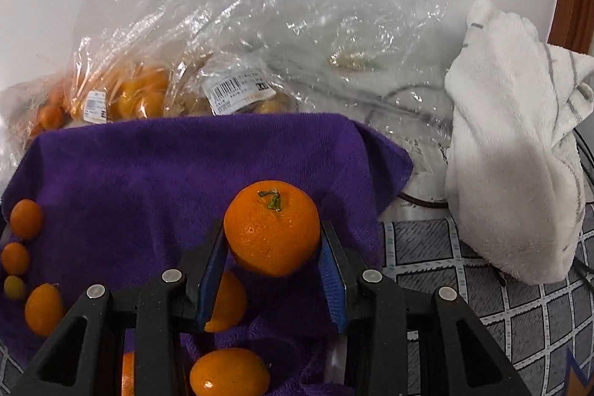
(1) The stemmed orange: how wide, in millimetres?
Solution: 41
